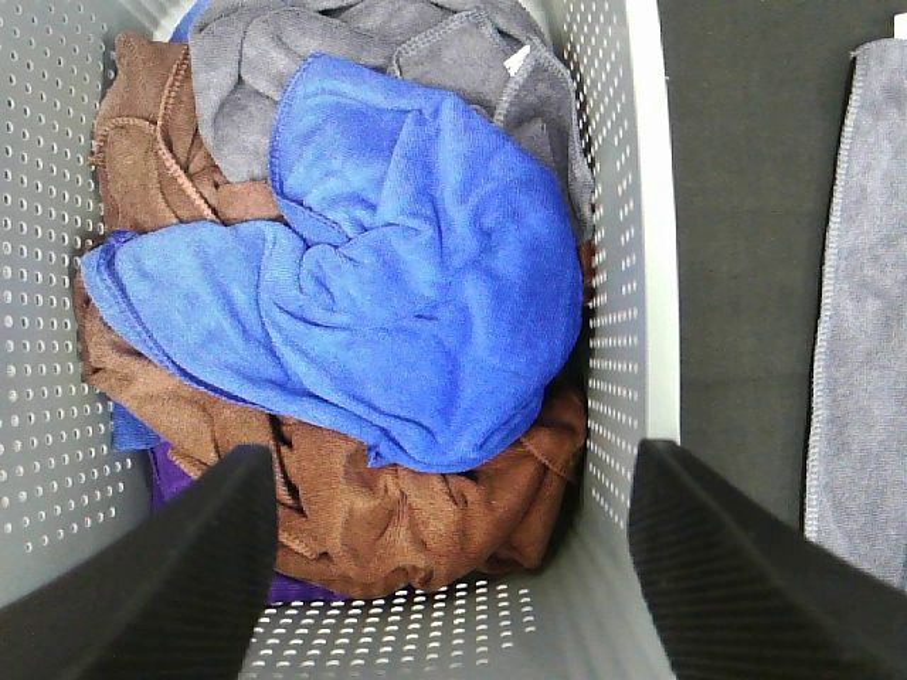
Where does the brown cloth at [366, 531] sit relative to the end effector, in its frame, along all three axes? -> 37 millimetres to the left, 140 millimetres down, 167 millimetres forward
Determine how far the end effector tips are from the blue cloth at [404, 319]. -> roughly 221 millimetres
